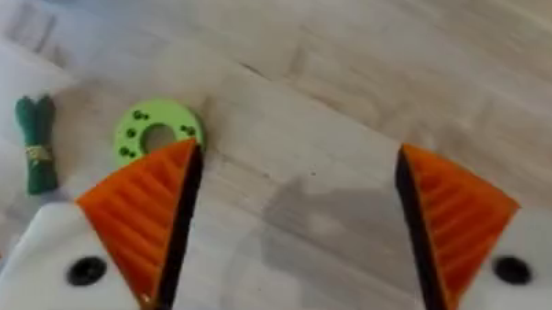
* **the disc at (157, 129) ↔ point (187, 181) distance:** 14 inches
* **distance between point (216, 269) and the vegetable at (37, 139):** 9 inches
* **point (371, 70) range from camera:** 21 inches
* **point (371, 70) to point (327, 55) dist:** 2 inches
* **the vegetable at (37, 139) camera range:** 20 inches
